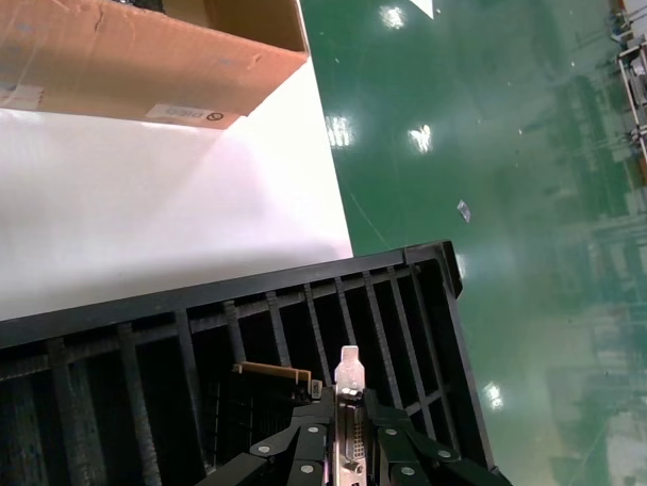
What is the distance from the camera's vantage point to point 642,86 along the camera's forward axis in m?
3.794

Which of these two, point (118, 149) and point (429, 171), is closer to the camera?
point (118, 149)

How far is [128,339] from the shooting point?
0.250 metres

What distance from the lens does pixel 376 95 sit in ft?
5.454

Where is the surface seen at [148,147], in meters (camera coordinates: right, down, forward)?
(-0.137, -0.075, 0.326)

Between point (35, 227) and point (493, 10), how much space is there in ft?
9.543

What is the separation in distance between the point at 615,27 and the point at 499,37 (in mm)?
2366

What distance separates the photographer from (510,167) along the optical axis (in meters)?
2.274

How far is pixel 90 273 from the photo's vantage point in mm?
288

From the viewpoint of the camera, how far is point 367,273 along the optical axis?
0.381 meters

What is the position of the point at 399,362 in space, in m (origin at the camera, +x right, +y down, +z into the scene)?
(0.072, 0.113, 0.393)

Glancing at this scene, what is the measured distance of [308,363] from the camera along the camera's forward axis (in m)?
0.336

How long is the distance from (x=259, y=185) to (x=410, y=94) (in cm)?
160.2

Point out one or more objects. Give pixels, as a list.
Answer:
- container [89, 322]
- bare graphics card [349, 375]

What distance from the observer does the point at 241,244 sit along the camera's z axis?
0.365 metres

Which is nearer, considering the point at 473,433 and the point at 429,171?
the point at 473,433

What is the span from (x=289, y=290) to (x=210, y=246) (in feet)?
0.252

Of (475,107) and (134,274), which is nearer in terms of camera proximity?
(134,274)
